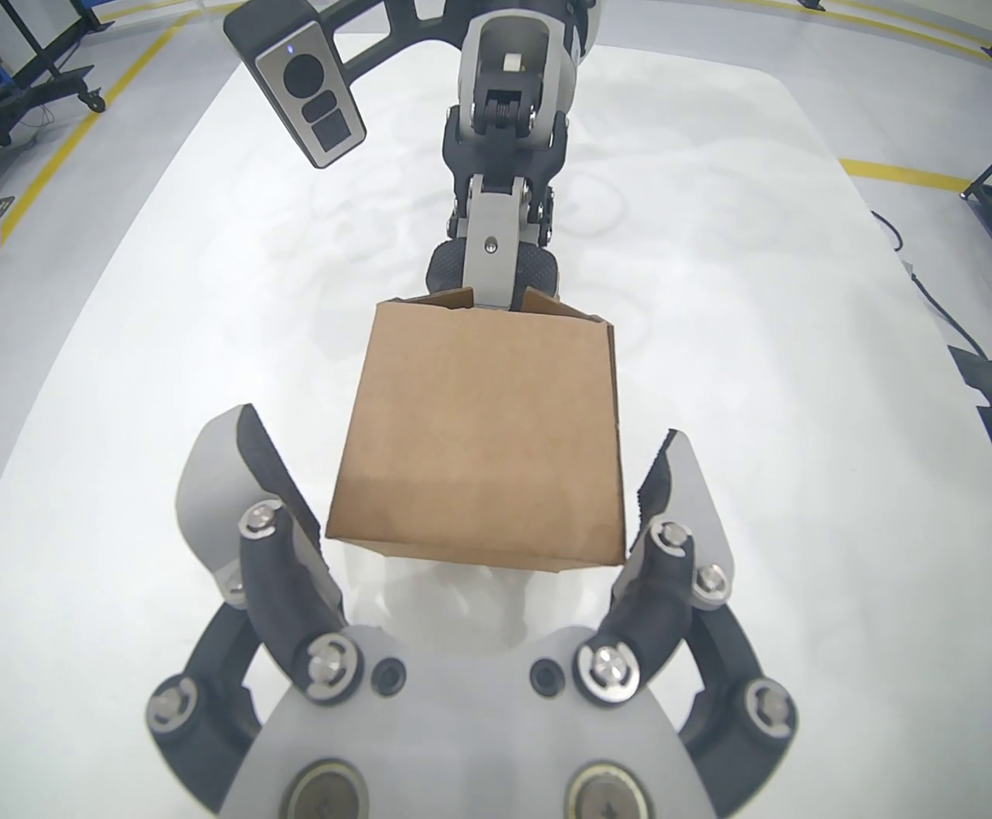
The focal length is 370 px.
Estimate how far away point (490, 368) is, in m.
0.112
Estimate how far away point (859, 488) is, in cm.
18.8
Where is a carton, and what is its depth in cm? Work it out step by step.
Pixel: (483, 442)
Endpoints: (351, 414), (618, 437)
Apparent size = sqrt((618 - 351)^2 + (437 - 414)^2) = 268 px
Real size ≈ 7.6 cm
Depth = focal length * real size / apparent size = 370 * 7.6 / 268 = 10.5 cm
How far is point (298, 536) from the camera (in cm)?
8.2
